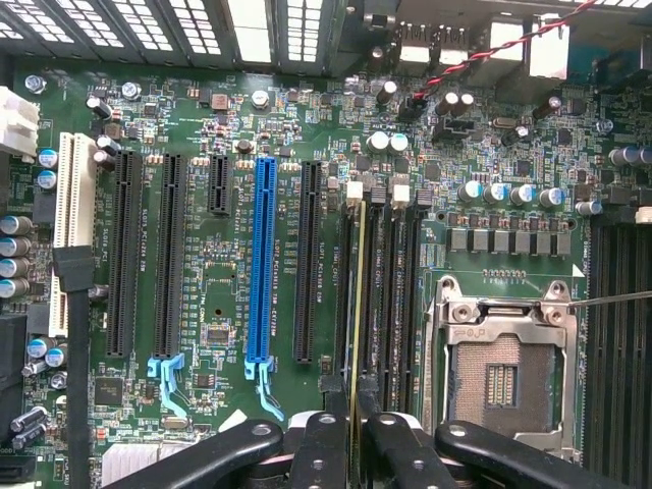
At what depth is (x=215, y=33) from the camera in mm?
156

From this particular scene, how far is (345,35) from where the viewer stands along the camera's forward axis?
179mm

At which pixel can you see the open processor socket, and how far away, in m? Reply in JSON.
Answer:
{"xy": [501, 382], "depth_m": 0.191}

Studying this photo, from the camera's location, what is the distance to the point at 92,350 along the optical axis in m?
0.18

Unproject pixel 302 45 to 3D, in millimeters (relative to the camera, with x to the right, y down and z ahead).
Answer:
(-9, -84, 163)

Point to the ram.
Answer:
(359,295)

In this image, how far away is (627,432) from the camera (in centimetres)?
19.5

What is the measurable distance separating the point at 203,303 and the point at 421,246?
0.345 feet

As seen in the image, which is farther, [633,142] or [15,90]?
[633,142]

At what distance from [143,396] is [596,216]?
0.23 meters

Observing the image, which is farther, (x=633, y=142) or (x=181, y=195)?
(x=633, y=142)

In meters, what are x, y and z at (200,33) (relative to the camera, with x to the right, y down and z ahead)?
(-0.049, -0.085, 0.156)

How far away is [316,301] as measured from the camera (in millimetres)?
187

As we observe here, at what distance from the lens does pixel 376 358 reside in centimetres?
18.7

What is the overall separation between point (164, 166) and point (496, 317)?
0.17 metres

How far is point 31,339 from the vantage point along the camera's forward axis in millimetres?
174

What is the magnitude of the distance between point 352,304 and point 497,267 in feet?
0.24

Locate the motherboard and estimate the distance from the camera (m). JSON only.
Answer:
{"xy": [235, 265], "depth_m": 0.185}

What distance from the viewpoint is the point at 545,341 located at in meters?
0.19
